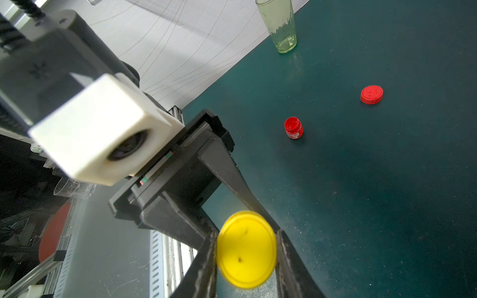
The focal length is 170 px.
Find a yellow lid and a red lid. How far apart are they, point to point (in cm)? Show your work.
Yellow lid: at (246, 240), depth ≈ 8.5 cm
Red lid: at (371, 93), depth ≈ 30.8 cm
Gap across the image ≈ 27.1 cm
Depth gap = 30.8 - 8.5 = 22.3 cm
Distance = √(gap across the image² + depth gap²) = √(27.1² + 22.3²) = 35.1 cm
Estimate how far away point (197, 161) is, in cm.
13.0
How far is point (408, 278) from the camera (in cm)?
19.7
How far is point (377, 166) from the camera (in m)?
0.26
